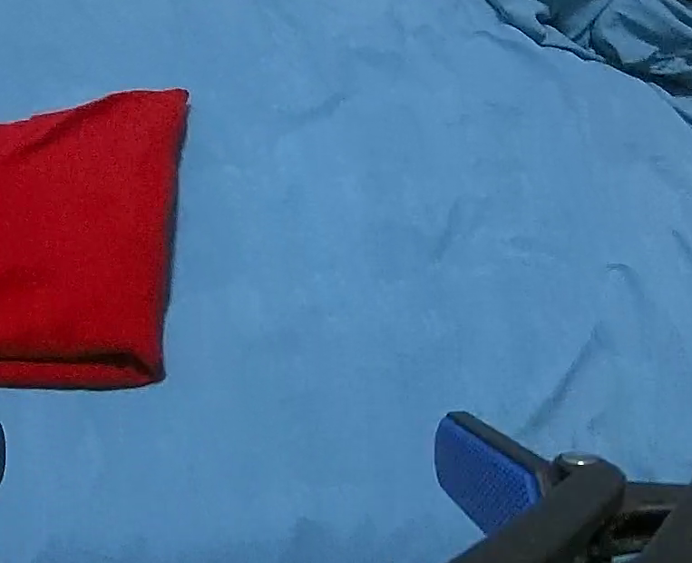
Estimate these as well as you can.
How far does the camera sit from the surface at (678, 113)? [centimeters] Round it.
about 69 cm
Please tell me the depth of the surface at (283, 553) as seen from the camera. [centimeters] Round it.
about 30 cm
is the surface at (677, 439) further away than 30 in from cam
no
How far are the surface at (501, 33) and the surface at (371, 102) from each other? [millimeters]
about 236 mm
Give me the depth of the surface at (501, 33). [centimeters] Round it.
about 74 cm
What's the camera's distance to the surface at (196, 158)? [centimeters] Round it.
about 52 cm
